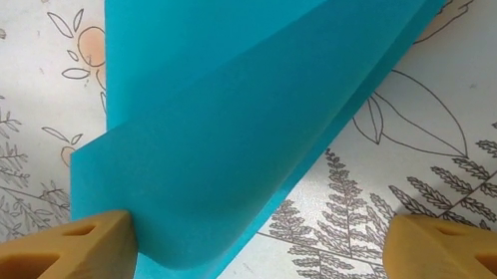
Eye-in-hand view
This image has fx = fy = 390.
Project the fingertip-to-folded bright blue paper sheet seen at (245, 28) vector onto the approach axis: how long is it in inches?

0.6 in

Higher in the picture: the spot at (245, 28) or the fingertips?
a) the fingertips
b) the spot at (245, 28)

b

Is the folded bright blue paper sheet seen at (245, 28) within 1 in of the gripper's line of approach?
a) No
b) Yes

a

